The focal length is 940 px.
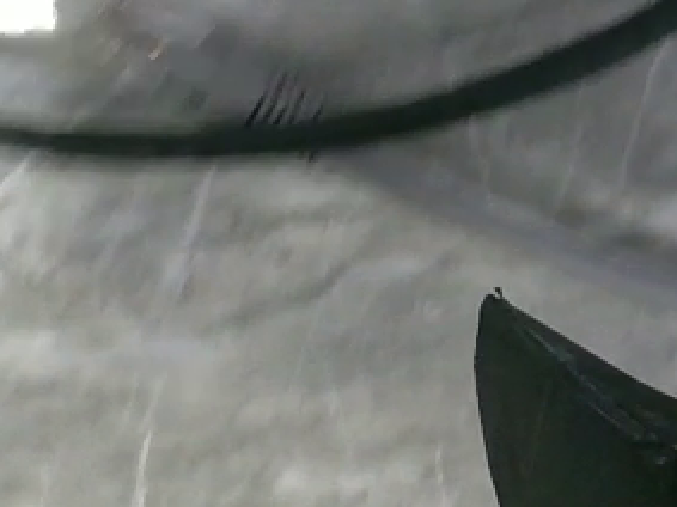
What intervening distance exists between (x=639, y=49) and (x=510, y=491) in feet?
0.255

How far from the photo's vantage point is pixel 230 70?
16.2 cm

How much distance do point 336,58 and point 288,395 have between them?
0.078 meters

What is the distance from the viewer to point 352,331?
7.70 inches

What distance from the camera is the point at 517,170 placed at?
175 millimetres

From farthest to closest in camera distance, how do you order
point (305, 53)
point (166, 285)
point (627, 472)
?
point (166, 285), point (305, 53), point (627, 472)

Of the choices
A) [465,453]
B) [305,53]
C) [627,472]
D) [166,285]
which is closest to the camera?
[627,472]

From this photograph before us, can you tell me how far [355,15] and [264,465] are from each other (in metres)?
0.108

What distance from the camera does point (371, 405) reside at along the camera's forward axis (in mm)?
207

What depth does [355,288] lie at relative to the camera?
18.9cm

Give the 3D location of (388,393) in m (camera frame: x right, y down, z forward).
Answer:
(0.010, 0.030, 0.205)

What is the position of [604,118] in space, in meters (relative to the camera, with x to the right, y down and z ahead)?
(0.046, -0.024, 0.169)

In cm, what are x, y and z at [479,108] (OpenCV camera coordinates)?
(2.4, -2.6, 16.8)

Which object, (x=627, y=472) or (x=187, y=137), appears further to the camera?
(x=187, y=137)

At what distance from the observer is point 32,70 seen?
0.161 metres

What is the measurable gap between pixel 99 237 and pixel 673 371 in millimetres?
121

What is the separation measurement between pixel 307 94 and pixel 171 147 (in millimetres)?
27

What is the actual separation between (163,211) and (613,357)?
97mm

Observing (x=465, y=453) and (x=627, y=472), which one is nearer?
(x=627, y=472)

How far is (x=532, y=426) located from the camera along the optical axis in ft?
0.402

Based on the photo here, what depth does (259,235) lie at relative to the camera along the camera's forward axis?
18.2 centimetres

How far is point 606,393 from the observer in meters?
0.106
